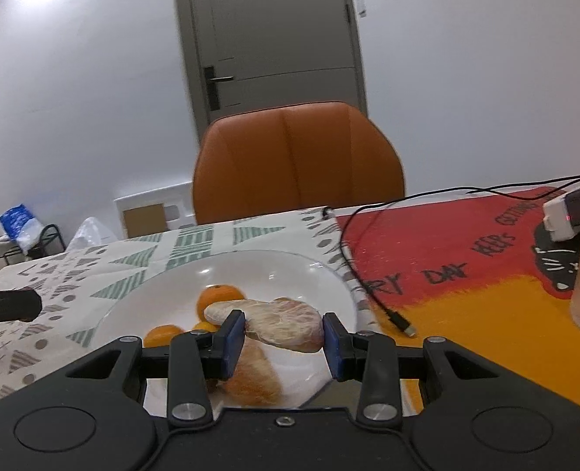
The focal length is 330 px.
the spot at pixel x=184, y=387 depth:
6.4 centimeters
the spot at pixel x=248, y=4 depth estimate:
133.0 centimeters
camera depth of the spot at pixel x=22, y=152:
143.6 centimeters
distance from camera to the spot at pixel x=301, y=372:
20.3 centimeters
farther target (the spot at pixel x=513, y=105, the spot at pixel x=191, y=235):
The spot at pixel x=513, y=105
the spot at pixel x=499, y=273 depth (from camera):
29.3 centimeters
